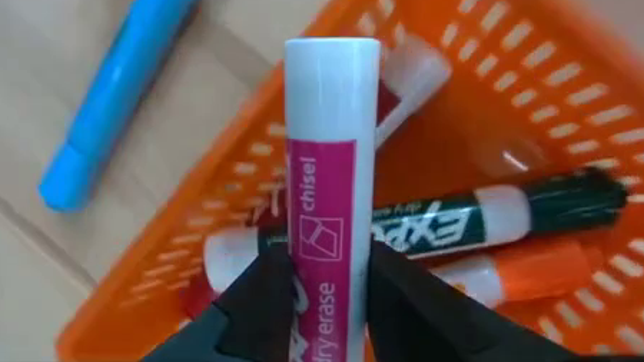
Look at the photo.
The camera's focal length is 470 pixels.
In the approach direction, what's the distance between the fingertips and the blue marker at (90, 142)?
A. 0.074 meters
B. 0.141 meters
A
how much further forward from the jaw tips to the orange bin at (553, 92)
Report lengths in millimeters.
24 millimeters.
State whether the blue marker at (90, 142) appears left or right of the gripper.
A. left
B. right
A
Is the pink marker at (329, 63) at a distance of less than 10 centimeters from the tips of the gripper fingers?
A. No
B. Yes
B
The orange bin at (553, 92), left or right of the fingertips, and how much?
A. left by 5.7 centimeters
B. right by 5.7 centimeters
B
